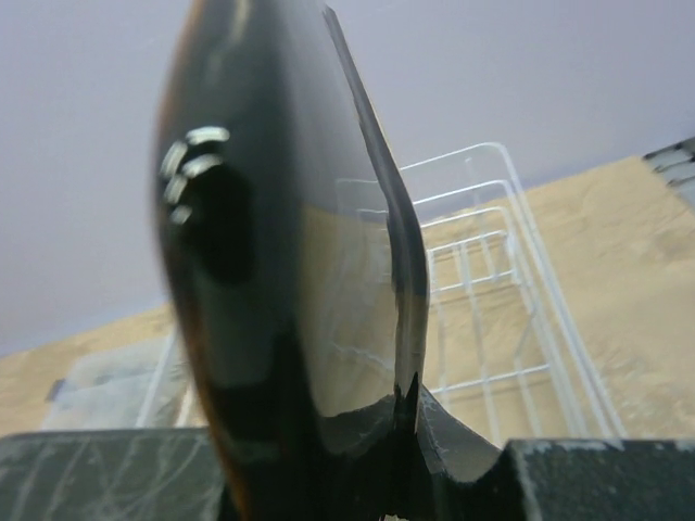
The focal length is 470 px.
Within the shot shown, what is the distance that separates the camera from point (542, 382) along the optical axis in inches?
14.46

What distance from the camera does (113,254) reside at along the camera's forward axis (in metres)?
0.620

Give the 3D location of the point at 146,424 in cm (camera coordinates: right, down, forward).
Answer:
(-19.2, 15.8, 46.4)

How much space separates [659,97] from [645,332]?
0.281m

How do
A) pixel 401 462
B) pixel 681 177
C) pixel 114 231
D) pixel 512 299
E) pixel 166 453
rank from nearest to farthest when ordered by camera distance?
pixel 166 453, pixel 401 462, pixel 512 299, pixel 681 177, pixel 114 231

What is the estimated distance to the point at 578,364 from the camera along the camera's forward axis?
1.197 ft

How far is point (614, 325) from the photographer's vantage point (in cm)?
37.9

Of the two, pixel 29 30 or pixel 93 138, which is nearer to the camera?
pixel 29 30

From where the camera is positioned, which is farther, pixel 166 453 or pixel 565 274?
pixel 565 274

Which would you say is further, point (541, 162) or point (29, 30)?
point (541, 162)

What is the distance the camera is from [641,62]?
0.458 meters

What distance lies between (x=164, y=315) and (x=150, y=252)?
88 mm

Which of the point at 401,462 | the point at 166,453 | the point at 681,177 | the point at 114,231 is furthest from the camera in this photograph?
the point at 114,231

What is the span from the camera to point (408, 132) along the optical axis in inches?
20.14

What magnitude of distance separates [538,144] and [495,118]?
0.063m

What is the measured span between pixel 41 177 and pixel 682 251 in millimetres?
667

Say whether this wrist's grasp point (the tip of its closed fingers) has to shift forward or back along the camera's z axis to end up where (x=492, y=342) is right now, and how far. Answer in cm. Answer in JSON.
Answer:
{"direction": "forward", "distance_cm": 26.7}

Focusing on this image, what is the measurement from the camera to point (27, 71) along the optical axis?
1.554ft

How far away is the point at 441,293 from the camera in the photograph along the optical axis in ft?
1.565

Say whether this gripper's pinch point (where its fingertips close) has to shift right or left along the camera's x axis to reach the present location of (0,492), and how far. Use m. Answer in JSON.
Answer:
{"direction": "left", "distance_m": 0.032}

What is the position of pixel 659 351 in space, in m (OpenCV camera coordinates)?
(0.245, 0.071, 0.348)

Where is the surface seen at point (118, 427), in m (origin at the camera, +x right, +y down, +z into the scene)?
(-0.224, 0.164, 0.478)

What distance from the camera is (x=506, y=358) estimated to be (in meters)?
0.395

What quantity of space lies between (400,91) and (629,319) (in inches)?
12.11

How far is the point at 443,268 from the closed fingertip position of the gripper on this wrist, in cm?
36.8

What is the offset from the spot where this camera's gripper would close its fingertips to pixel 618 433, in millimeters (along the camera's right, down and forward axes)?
(183, 85, 171)

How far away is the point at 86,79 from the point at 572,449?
556 millimetres
